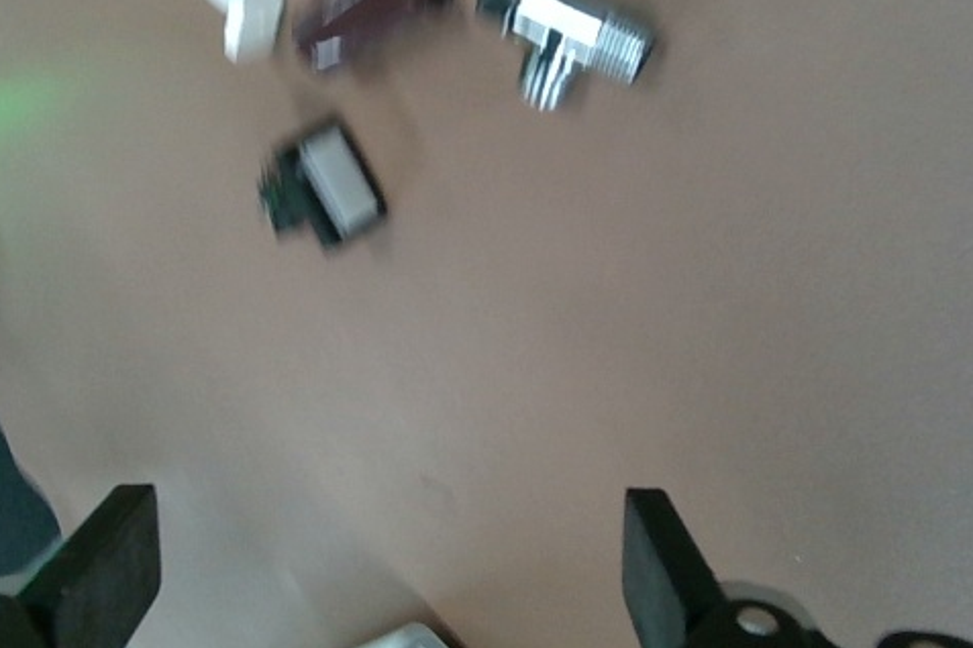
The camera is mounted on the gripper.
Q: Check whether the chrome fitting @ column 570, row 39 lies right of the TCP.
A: yep
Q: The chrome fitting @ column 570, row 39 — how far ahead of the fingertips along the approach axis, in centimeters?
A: 10.1
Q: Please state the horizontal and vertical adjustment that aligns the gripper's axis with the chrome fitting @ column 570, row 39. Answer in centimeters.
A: 5.2 right / 11.6 up
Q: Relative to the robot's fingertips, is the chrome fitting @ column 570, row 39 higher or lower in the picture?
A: higher
